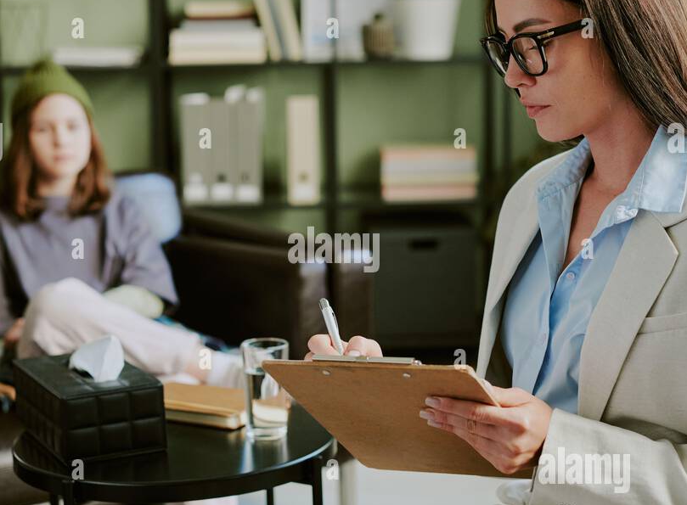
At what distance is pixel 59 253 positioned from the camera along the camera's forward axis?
287 cm

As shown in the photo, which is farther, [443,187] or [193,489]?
[443,187]

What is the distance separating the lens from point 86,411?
5.93 feet

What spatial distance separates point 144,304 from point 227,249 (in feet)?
0.82

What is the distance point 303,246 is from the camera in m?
2.87

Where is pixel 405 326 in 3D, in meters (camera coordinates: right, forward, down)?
(0.21, 4.11, 0.25)

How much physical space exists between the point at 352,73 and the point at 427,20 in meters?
0.45

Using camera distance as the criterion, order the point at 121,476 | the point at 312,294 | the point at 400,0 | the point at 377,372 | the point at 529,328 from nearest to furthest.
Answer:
the point at 377,372 < the point at 529,328 < the point at 121,476 < the point at 312,294 < the point at 400,0

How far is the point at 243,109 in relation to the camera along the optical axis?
13.4 ft

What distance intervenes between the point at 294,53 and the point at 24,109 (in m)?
1.42

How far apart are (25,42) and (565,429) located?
3.56 metres

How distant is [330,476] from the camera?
2.79m

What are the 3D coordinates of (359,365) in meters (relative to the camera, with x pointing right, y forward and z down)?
(0.02, 1.24, 0.12)

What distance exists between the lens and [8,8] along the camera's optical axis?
172 inches

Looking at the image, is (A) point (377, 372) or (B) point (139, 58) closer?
(A) point (377, 372)

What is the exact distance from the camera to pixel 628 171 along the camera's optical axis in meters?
1.42

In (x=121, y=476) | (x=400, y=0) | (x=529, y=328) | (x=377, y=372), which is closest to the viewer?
(x=377, y=372)

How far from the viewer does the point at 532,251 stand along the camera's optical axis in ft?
5.05

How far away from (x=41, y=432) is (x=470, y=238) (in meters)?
2.38

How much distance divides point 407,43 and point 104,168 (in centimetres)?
150

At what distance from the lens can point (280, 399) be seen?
1.94m

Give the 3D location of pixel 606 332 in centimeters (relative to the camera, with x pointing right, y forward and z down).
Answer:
(28, 129, 9)

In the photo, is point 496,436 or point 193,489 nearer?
point 496,436
